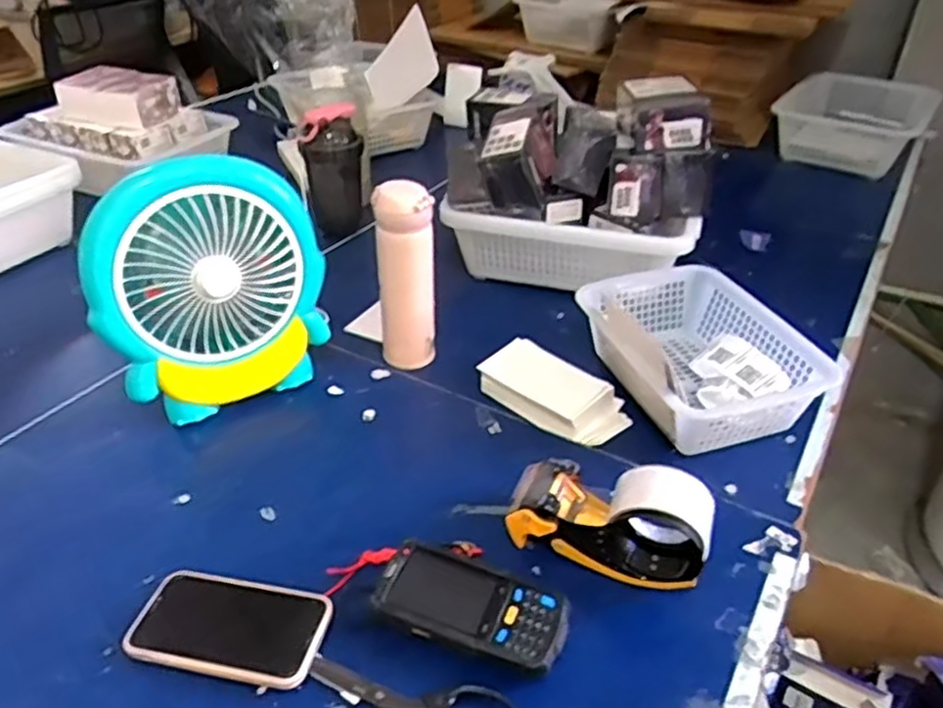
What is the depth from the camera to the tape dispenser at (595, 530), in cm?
61.7
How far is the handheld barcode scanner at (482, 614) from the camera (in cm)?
57.1
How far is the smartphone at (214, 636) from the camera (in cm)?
57.1
